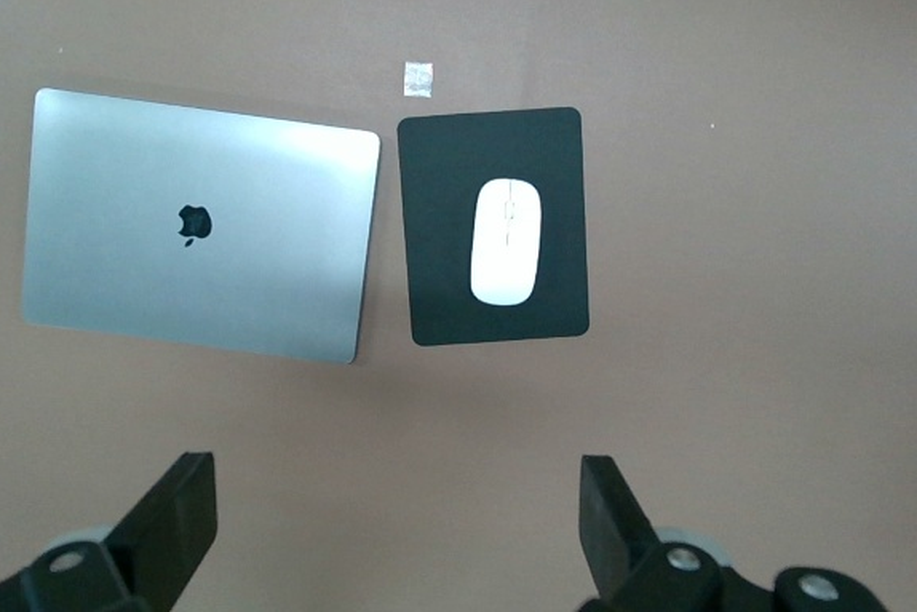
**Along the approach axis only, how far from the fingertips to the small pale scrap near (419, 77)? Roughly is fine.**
approximately 0.40 m

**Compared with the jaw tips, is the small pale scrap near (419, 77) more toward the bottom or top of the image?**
top

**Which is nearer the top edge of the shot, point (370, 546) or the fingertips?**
the fingertips

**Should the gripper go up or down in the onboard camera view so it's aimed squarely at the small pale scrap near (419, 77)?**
up

